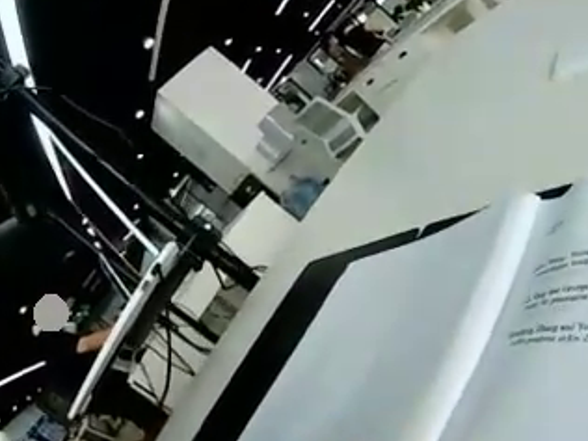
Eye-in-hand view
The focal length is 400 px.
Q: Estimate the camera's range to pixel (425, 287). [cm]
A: approx. 18.1 cm
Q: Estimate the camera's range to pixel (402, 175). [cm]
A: approx. 36.0 cm
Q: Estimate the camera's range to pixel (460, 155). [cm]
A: approx. 28.2 cm
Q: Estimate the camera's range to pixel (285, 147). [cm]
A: approx. 394.2 cm
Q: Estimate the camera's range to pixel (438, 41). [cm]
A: approx. 227.9 cm
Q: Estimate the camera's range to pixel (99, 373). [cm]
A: approx. 42.2 cm
